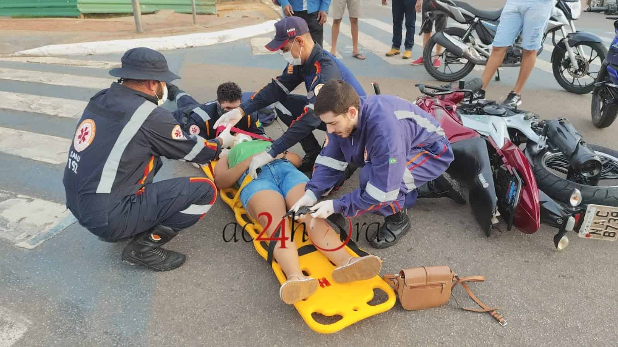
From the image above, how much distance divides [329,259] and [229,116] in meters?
1.84

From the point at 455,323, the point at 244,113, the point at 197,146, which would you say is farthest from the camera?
the point at 244,113

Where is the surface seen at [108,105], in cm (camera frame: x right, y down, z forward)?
(-112, -38, 240)

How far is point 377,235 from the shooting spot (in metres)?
3.00

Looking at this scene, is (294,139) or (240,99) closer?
(294,139)

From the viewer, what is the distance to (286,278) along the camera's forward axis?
2504 mm

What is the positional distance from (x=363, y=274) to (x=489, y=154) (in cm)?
152

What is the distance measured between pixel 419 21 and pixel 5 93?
9.61 metres

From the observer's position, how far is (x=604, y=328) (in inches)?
89.7

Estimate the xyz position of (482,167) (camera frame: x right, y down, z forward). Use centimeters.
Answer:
(121, -4, 299)

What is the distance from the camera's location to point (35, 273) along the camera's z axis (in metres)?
2.66

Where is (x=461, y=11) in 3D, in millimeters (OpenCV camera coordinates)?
(2150, -2291, 6066)

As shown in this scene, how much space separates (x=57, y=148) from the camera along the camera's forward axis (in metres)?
4.34

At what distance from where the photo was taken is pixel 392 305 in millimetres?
2285

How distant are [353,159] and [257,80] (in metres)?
3.88

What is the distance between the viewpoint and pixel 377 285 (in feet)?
8.06

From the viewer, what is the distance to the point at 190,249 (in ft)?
9.61

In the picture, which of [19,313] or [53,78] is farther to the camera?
[53,78]

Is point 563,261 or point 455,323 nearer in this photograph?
point 455,323

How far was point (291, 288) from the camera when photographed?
219 cm

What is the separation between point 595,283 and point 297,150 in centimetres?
277

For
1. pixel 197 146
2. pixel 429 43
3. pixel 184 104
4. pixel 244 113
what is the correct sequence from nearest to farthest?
1. pixel 197 146
2. pixel 244 113
3. pixel 184 104
4. pixel 429 43

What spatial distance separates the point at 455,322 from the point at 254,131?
2.67m
